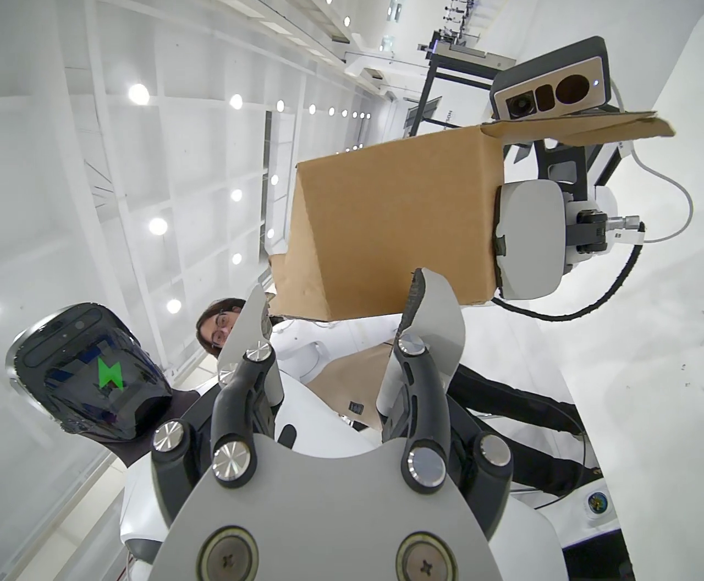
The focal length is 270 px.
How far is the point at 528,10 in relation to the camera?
2.903 metres

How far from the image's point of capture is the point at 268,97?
420.9 centimetres

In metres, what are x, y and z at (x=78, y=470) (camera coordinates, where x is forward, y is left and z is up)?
(3.146, 3.344, -2.427)

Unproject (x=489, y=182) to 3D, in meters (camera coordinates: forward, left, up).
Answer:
(0.114, -0.067, 0.045)

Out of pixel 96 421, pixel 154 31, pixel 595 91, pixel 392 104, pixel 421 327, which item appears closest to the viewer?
pixel 421 327

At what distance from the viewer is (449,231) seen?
0.115m

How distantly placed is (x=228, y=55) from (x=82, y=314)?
447.3cm

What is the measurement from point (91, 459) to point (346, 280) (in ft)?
16.909

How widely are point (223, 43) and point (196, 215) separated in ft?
7.562

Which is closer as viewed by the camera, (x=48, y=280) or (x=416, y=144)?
(x=416, y=144)

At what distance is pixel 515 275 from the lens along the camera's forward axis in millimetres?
128

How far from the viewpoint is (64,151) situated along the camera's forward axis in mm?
2210

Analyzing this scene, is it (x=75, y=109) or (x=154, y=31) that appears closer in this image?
(x=75, y=109)

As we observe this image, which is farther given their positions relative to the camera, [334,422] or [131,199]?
[131,199]

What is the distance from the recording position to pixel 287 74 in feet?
14.351

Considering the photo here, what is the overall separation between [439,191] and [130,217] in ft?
12.723

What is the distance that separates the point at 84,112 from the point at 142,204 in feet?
3.459

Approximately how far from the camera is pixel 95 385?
36.7 centimetres

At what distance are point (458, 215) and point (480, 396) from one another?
1.248 metres

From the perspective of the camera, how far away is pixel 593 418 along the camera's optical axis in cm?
35.0

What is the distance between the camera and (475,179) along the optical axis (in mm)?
110

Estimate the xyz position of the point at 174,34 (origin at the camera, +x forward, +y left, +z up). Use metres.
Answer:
(2.744, 1.823, 2.785)

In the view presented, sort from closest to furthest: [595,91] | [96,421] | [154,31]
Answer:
[595,91]
[96,421]
[154,31]
